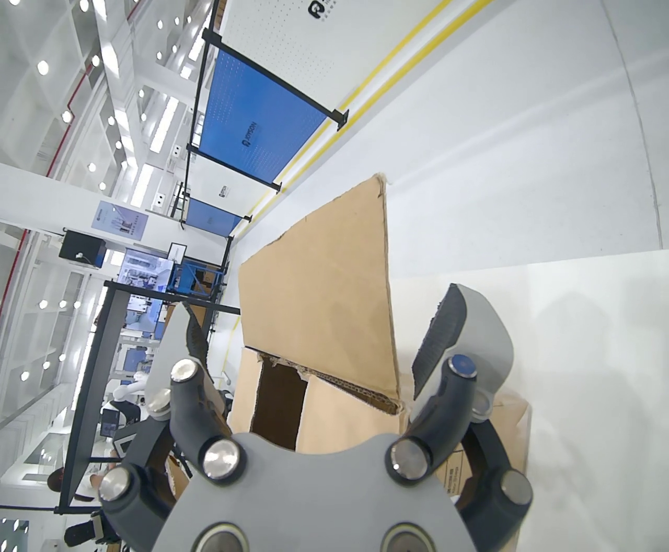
What is the distance between the camera and the surface at <348, 24>? No need to be exact. Reply in plain English.
Answer: Estimated at 1459 mm.
Is it the surface at <214, 423> or the surface at <467, 193> that's farther from the camera? Reply in plain English.
Answer: The farther one is the surface at <467, 193>.
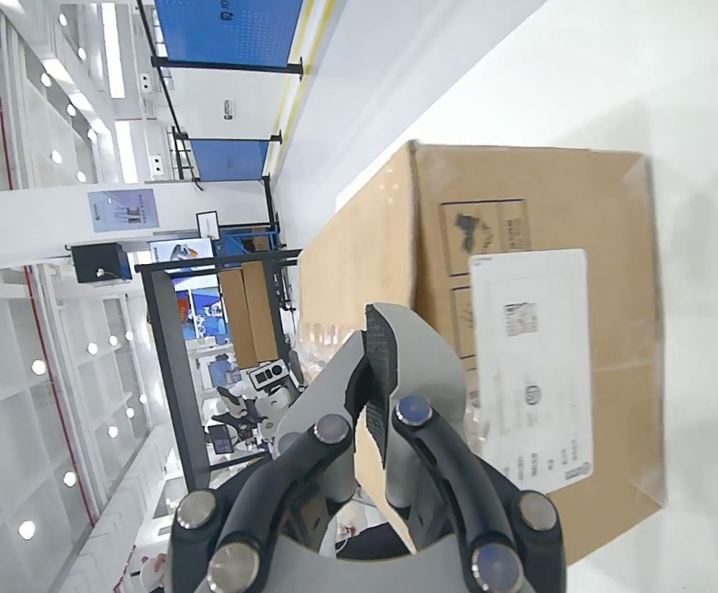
What is the distance between the camera and the surface at <184, 198>? No need to be exact. Reply in plain English.
Answer: Estimated at 3710 mm.
Is it the surface at <627, 231> or the surface at <46, 250> that's farther from the camera? Reply in plain English.
Answer: The farther one is the surface at <46, 250>.
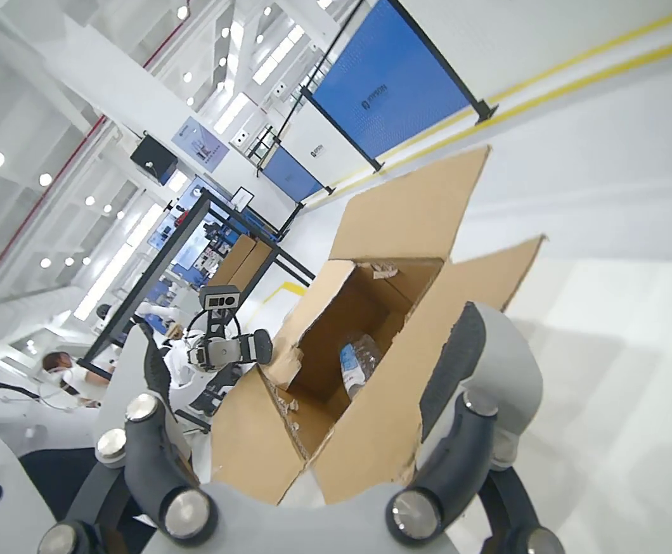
What is the distance between the camera and the surface at <655, 383>? No need to be exact. Reply in plain English.
Answer: Estimated at 246 mm.
Is it the surface at <454, 89> or the surface at <90, 144> that's farther from the camera? Reply in plain English.
Answer: The farther one is the surface at <90, 144>.
